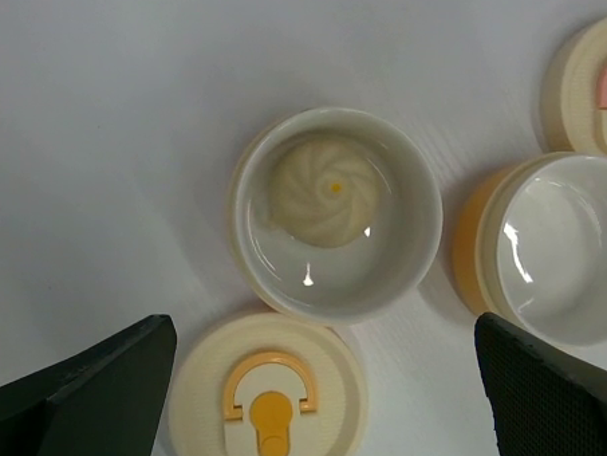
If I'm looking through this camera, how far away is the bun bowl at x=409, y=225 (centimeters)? 29.1
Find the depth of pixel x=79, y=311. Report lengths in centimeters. 29.4
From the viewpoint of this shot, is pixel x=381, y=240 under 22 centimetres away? No.
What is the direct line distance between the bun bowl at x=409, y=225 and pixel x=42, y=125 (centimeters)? 21.0
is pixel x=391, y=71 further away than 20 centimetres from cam Yes.
